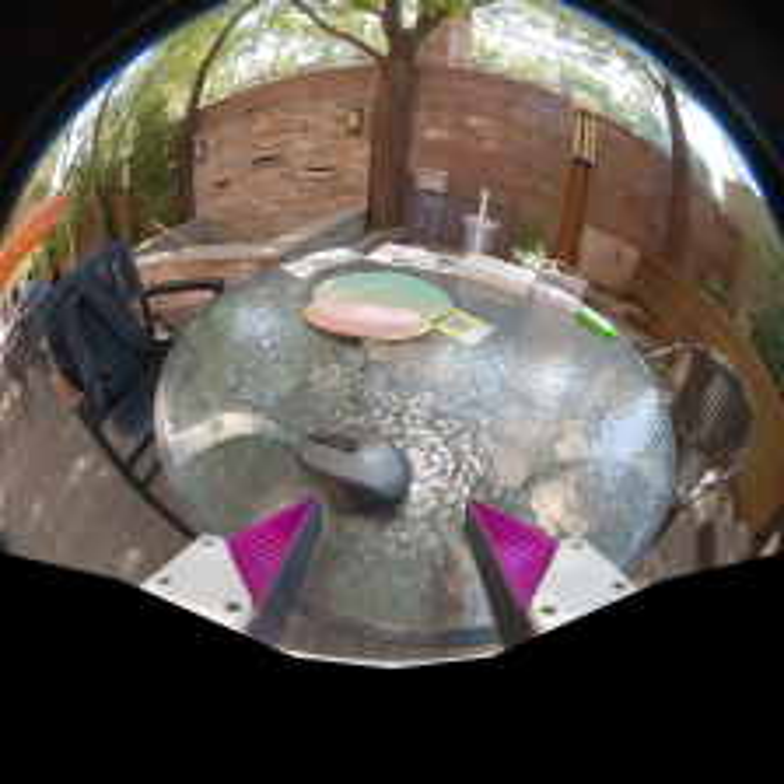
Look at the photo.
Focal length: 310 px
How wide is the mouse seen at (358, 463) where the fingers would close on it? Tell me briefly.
Close to 0.057 meters.

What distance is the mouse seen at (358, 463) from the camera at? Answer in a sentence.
The depth is 0.208 meters.

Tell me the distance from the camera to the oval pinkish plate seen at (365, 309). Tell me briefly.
Estimated at 0.393 meters.

